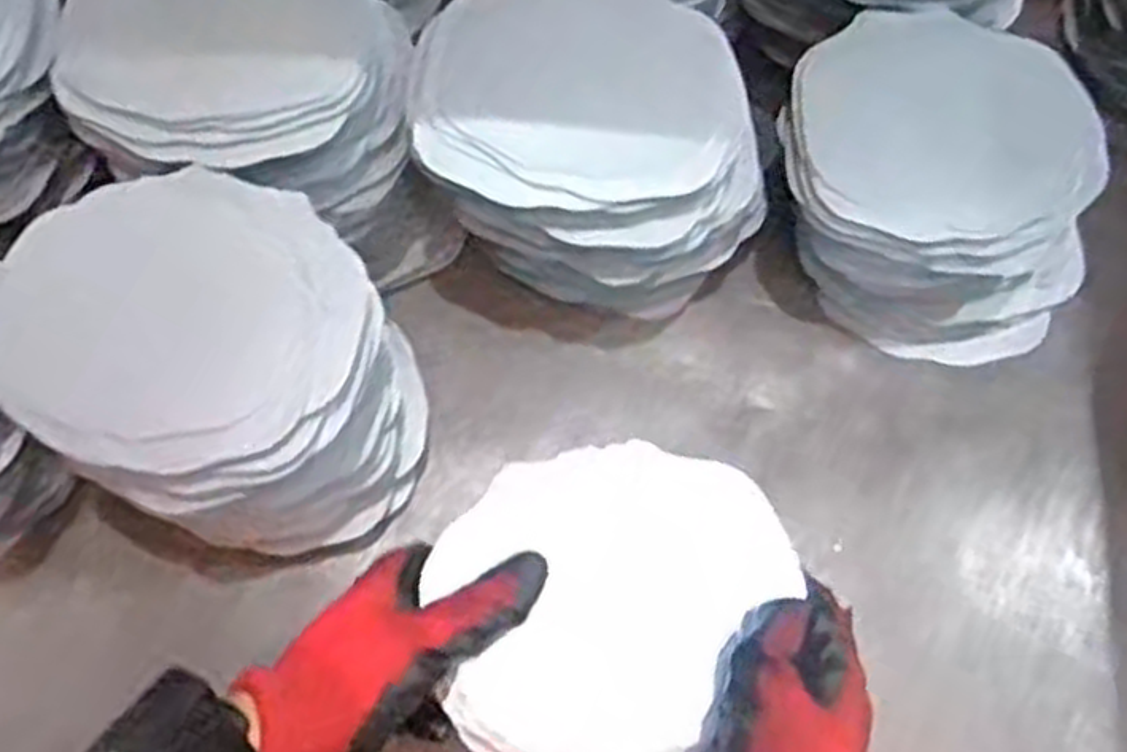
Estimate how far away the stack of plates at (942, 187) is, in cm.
65.5
